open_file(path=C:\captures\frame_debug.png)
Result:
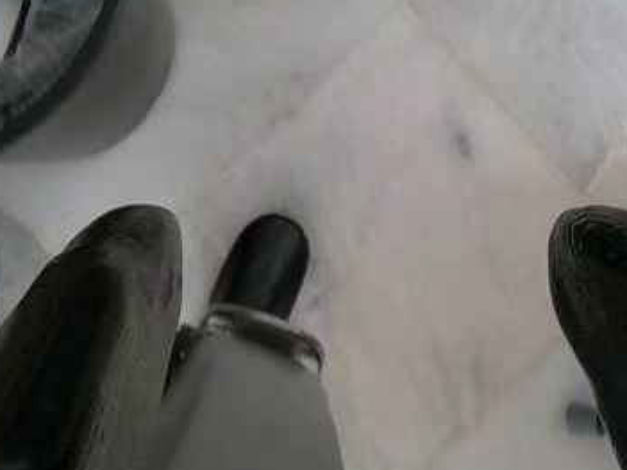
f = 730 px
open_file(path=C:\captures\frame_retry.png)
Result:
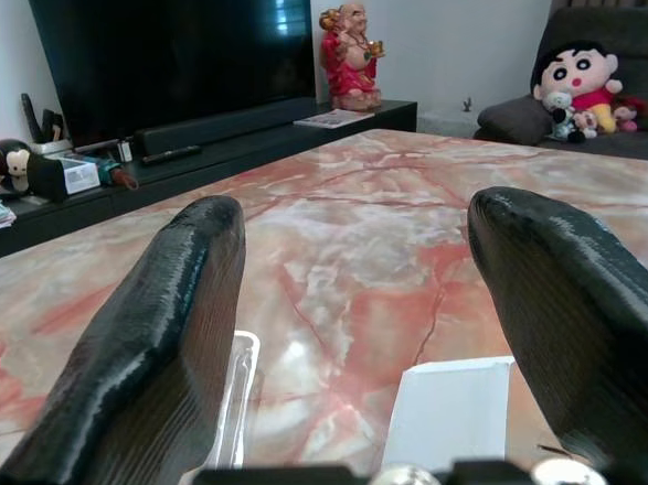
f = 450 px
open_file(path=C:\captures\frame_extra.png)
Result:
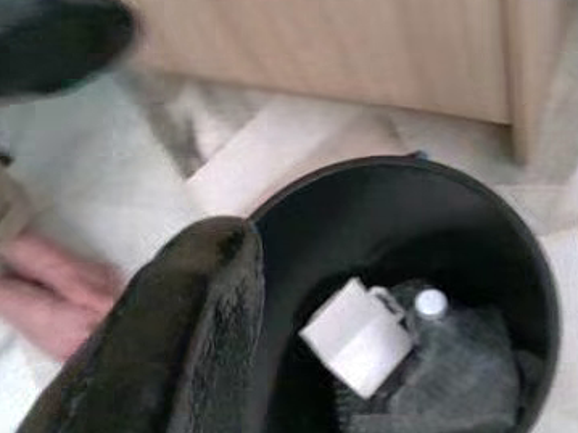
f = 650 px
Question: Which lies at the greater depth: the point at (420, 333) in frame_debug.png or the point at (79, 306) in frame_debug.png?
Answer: point at (420, 333) in frame_debug.png

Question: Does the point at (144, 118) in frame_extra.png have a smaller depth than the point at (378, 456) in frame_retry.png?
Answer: no

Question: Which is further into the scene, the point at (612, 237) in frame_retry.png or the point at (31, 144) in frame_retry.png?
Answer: point at (31, 144) in frame_retry.png

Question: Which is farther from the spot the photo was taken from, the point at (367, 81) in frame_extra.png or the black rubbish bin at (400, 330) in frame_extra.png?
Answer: point at (367, 81) in frame_extra.png

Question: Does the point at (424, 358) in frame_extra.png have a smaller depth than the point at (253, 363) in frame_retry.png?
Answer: no

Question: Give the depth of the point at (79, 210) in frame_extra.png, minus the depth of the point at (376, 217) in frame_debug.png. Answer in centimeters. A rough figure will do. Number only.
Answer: 37

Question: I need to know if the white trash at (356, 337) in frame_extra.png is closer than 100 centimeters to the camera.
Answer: yes

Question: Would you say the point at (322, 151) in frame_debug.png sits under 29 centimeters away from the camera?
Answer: no

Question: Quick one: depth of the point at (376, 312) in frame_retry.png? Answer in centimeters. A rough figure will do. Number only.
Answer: 34

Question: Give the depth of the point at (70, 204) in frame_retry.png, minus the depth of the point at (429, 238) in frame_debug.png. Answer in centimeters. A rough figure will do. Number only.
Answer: 39

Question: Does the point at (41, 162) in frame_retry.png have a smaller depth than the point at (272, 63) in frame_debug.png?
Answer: no

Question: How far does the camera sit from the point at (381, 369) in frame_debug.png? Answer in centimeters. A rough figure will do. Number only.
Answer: 69

